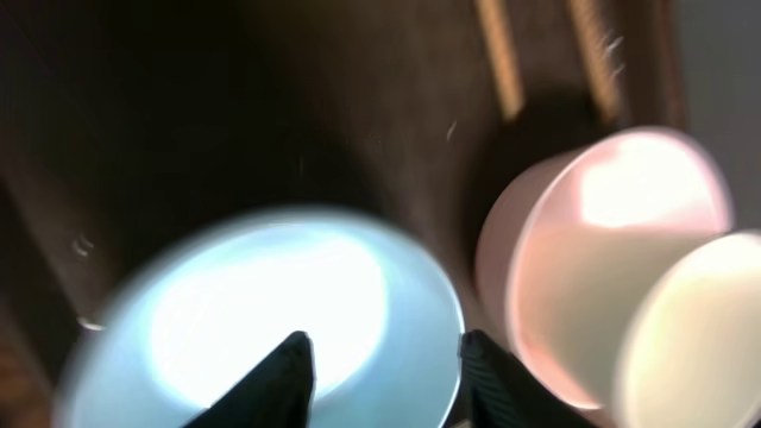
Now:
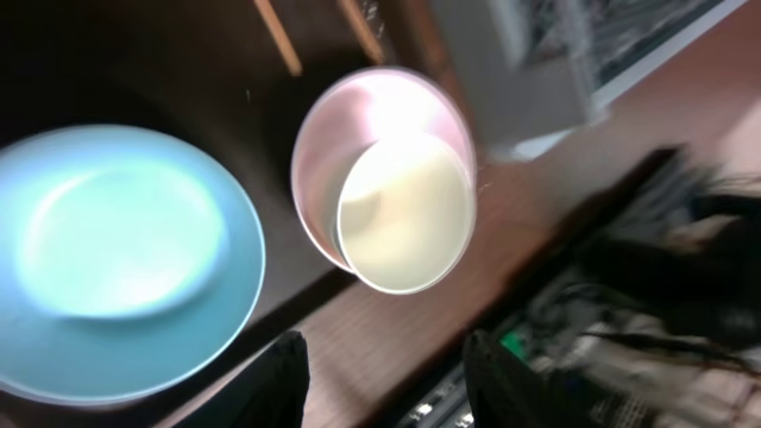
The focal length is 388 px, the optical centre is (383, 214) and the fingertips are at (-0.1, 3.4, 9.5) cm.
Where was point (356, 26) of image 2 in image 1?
[588, 64]
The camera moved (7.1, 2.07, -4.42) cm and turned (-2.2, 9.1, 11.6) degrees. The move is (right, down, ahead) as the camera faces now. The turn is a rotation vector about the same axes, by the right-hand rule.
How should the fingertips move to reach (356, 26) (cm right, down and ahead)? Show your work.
In image 1: (588, 64)
Lens distortion: small
Without the rotation = (588, 64) rotated by (2.2, -9.1, -11.6) degrees = (484, 26)
Parallax in x = 484 - 356 = 128 px
Pixels from centre = 484 - 383 = 101 px
Depth = (focal length * move right - pixels from centre * move ahead) / parallax = (388 * 7.1 - 101 * (-4.42)) / 128 = (2754.8 - (-446.42)) / 128 = 3201.22 / 128 = 25.0 cm
Right of the camera = (x - centre x) * depth / focal length = (356 - 383) * 25.0 / 388 = -1.7 cm
Down from the camera = (y - centre y) * depth / focal length = (26 - 214) * 25.0 / 388 = -12.1 cm
Offset = (right, down, depth) - fingertips = (-1.7, -12.1, 25.0) - (-0.1, 3.4, 9.5) = (-1.6, -15.5, 15.5) cm
Between the fingers? no
